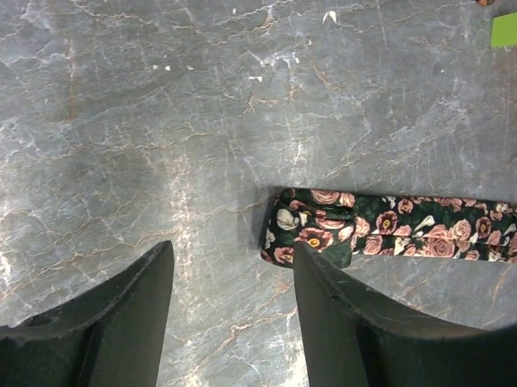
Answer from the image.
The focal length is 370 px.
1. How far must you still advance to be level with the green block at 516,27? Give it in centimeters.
22.7 cm.
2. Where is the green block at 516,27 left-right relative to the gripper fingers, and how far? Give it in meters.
0.240 m right.
